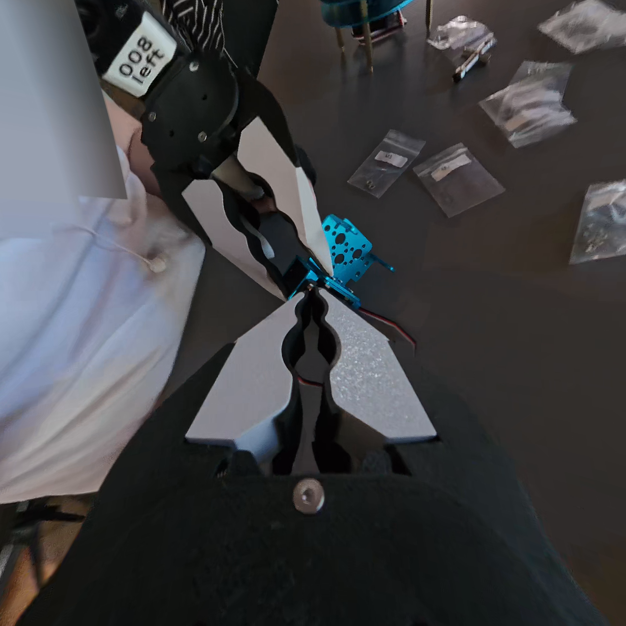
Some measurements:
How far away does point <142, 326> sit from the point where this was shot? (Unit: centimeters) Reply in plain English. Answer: Point <142, 326> lies at roughly 21.6 centimeters from the camera.
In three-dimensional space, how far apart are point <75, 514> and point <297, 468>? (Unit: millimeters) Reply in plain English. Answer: From point <75, 514> to point <297, 468> it is 2029 millimeters.
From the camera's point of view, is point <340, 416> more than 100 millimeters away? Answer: no
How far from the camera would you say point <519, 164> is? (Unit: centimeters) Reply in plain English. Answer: The camera is separated from point <519, 164> by 19.7 centimeters.
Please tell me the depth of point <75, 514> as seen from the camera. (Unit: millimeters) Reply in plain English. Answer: Point <75, 514> lies at roughly 1416 millimeters from the camera.
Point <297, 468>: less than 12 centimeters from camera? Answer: no
